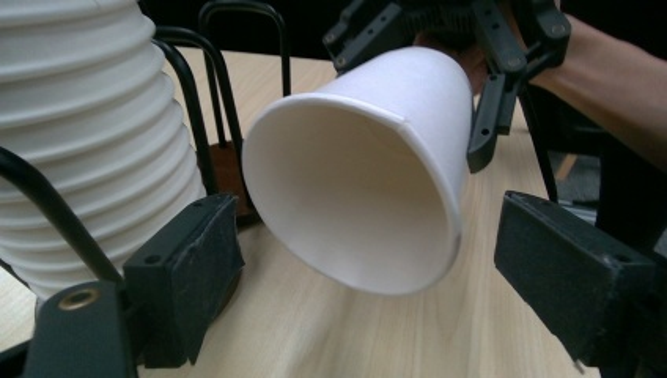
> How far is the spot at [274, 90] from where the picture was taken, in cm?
45.3 cm
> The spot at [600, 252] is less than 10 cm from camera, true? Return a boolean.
true
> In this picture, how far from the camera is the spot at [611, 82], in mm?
234 mm
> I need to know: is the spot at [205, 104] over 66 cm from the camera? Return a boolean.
false
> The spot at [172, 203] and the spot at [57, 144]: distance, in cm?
5.0 cm
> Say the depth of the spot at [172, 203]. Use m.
0.150 m
